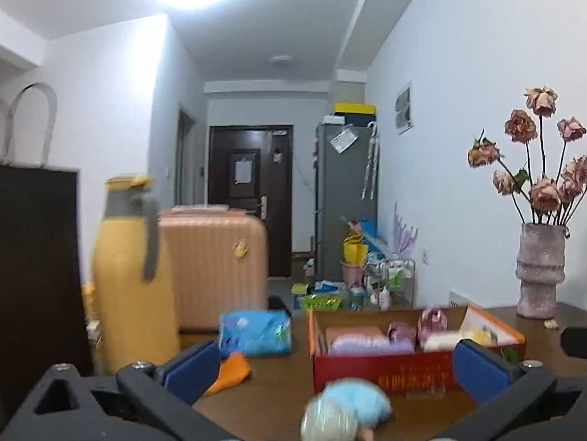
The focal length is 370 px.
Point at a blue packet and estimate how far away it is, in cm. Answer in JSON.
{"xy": [256, 333], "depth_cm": 61.4}
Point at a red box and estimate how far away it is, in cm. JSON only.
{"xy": [419, 371], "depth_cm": 47.6}
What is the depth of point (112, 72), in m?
2.375
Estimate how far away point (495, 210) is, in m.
1.402
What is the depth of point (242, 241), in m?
0.692
